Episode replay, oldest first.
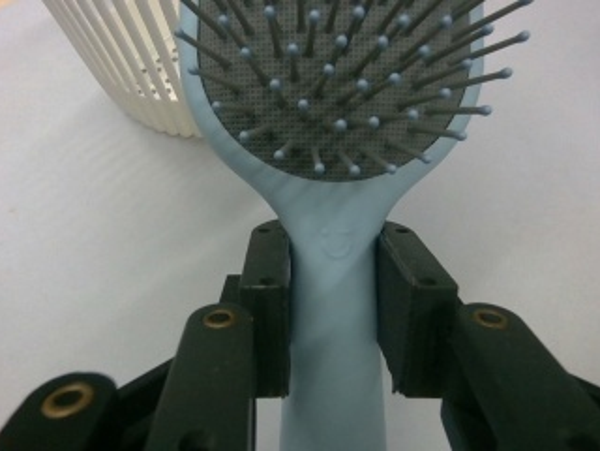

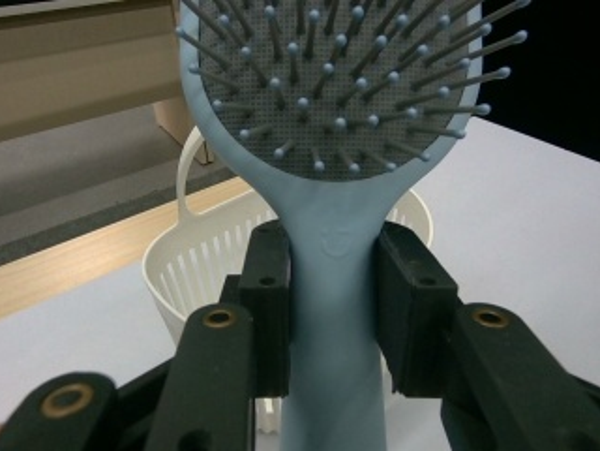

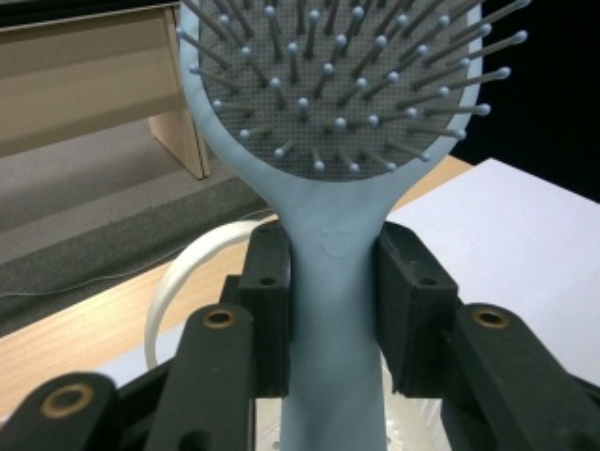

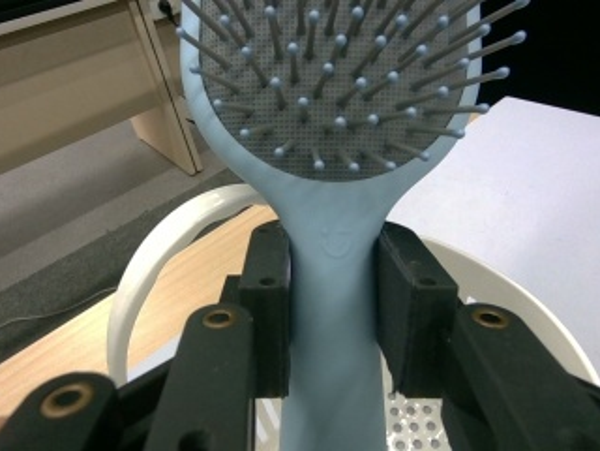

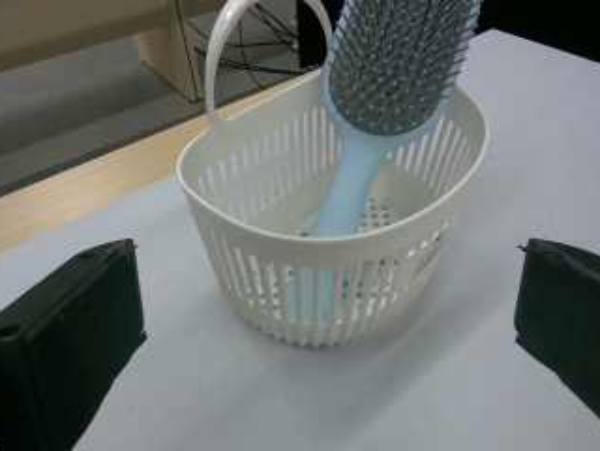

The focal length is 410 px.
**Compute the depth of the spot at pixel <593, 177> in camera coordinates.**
33.5 cm

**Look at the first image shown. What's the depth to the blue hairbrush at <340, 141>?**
8.5 cm

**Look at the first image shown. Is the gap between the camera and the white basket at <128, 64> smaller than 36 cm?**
yes

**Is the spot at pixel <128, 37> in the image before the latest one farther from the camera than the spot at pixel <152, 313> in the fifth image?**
yes

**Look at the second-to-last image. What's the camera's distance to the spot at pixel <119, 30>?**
127.7 cm

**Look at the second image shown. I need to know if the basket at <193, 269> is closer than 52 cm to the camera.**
yes

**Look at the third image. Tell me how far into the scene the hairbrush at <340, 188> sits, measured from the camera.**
9.0 cm

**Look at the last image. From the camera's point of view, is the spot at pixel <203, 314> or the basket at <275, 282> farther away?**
the spot at pixel <203, 314>

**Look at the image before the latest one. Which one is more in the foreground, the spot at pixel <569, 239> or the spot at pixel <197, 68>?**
the spot at pixel <197, 68>

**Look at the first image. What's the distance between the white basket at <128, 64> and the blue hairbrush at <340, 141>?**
12.7 cm

